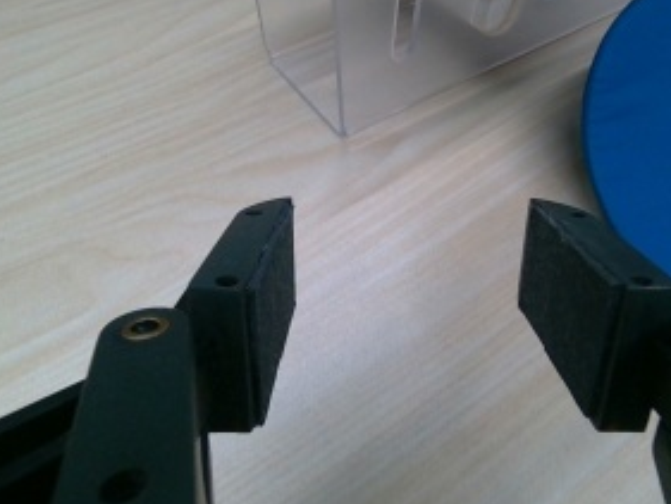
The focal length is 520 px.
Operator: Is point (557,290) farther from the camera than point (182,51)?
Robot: no
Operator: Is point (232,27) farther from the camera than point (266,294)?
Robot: yes
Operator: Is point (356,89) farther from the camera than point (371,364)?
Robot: yes
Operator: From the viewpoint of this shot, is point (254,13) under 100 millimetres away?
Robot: no
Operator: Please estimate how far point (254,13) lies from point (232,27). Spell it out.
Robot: sixteen millimetres
